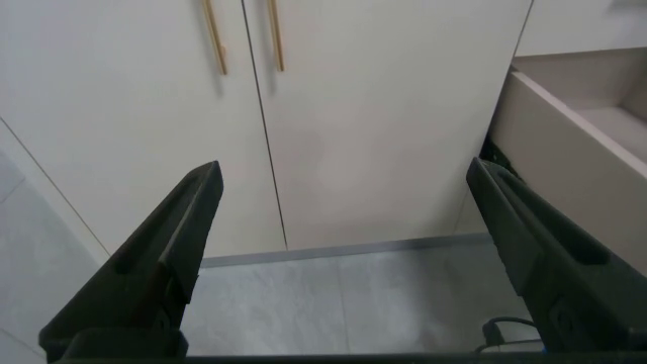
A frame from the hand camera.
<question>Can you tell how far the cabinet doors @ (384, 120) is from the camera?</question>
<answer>Roughly 56.5 centimeters.</answer>
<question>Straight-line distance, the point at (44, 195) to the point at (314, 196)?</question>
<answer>About 49.3 centimeters, straight-line.</answer>
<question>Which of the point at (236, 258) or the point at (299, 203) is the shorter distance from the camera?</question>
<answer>Pretty sure it's the point at (299, 203).</answer>
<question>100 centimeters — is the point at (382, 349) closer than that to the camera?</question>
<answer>yes</answer>
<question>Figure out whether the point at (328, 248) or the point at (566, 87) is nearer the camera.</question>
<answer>It looks like the point at (566, 87) is nearer.</answer>
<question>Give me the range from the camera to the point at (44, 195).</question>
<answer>The camera is 59.6 centimeters from the point at (44, 195).</answer>
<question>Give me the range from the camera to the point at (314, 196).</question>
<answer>It's about 66.8 centimeters away.</answer>
